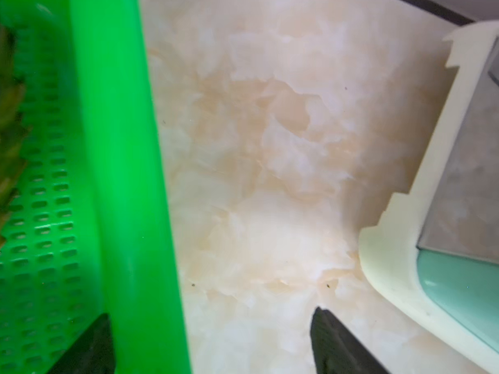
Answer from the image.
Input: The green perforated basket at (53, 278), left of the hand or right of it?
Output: left
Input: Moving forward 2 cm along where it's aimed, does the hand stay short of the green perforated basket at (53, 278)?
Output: yes
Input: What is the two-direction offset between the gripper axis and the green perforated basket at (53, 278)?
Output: 8.3 cm left, 2.0 cm down
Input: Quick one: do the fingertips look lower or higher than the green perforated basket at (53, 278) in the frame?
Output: lower
